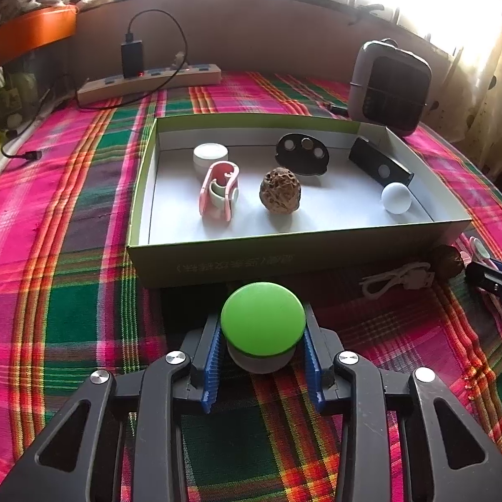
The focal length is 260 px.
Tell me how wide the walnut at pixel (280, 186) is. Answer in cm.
2.7 centimetres.
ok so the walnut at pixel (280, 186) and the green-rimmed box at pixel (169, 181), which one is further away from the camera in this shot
The green-rimmed box.
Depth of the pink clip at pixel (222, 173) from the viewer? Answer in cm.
17.8 centimetres.
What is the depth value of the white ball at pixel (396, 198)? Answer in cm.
18.6 centimetres.
